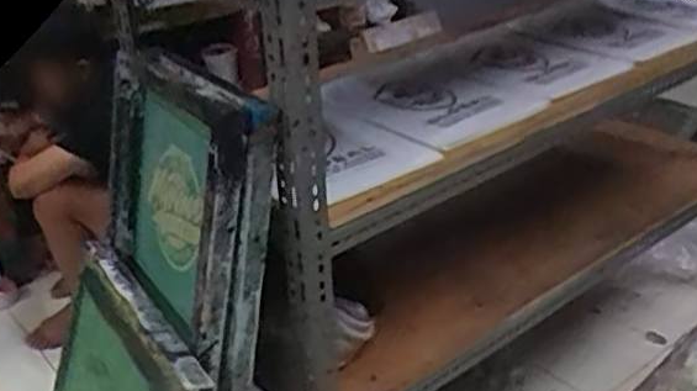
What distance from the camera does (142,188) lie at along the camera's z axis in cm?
124.4

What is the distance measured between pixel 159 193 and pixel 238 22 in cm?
115.5

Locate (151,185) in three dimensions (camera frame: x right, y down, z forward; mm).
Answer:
(-309, -15, 1222)

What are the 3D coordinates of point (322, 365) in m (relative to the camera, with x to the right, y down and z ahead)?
(-0.038, 0.252, 1.155)

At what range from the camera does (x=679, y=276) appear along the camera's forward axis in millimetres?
2163

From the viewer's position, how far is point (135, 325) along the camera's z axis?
1097 millimetres

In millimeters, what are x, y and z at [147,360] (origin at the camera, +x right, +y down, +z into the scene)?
(-273, 225, 1062)

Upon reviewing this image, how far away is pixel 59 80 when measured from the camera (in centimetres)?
185.9

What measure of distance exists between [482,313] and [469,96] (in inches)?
15.31

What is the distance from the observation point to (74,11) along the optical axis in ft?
6.172

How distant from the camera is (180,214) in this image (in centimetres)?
112.4

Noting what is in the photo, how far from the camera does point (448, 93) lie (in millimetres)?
1316

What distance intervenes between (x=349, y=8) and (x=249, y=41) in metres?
0.473

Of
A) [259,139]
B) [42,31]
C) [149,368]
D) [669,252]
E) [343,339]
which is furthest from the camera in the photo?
[669,252]

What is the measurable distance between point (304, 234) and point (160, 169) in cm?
28.6

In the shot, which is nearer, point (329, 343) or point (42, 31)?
point (329, 343)

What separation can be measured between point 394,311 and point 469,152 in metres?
0.431

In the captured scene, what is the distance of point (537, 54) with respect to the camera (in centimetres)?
143.8

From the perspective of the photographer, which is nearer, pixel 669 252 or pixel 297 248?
pixel 297 248

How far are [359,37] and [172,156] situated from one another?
150.7 centimetres

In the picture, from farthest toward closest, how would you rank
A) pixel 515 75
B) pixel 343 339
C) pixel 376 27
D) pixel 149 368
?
pixel 376 27 > pixel 515 75 > pixel 343 339 > pixel 149 368

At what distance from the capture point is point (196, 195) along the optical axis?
1079 mm

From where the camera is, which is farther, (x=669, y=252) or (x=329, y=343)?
(x=669, y=252)
